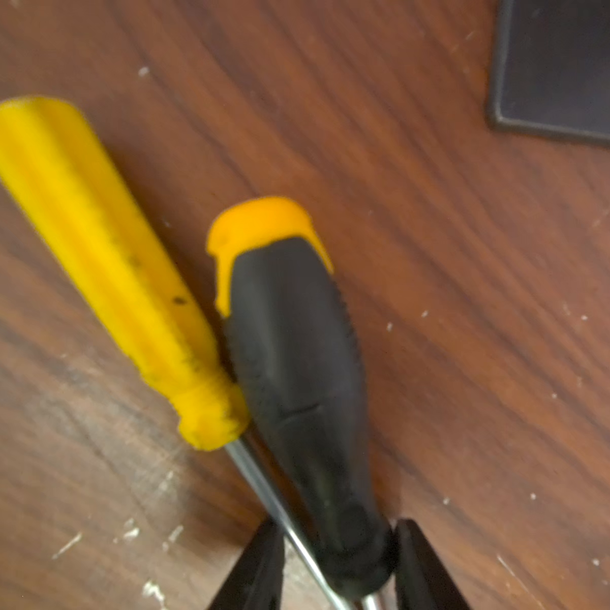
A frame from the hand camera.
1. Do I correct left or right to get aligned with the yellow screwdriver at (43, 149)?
left
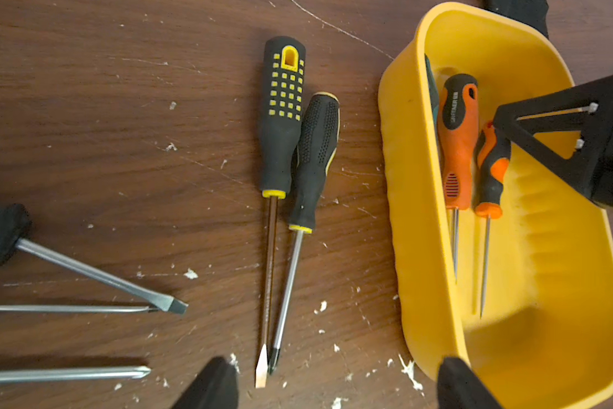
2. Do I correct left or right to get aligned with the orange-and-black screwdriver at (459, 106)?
right
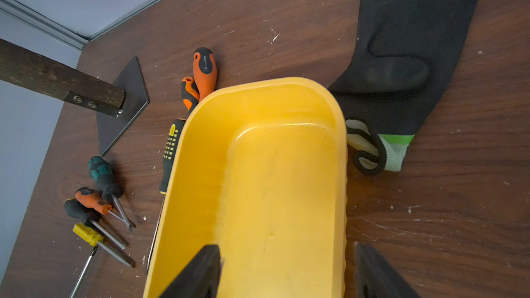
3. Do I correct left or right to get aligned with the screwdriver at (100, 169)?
left
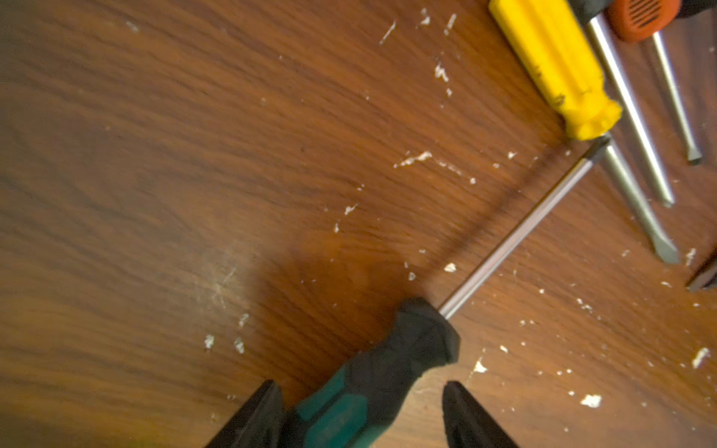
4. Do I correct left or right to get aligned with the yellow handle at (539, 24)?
right
